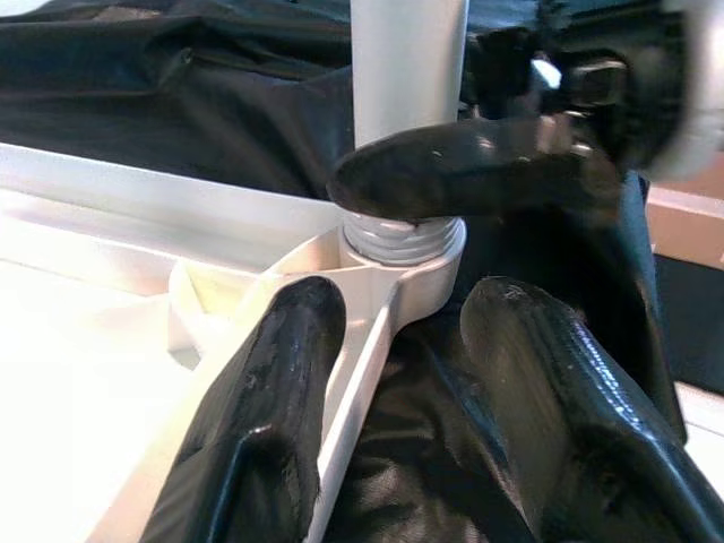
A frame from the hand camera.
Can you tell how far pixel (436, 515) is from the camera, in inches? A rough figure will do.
It's about 5 in away.

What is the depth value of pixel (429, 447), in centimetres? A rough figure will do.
Maybe 15 cm.

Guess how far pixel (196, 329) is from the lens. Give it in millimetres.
Roughly 174 mm from the viewpoint.

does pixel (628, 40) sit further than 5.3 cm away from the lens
Yes

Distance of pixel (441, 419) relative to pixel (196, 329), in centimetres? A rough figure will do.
Around 10 cm.

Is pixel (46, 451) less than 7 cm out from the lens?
No

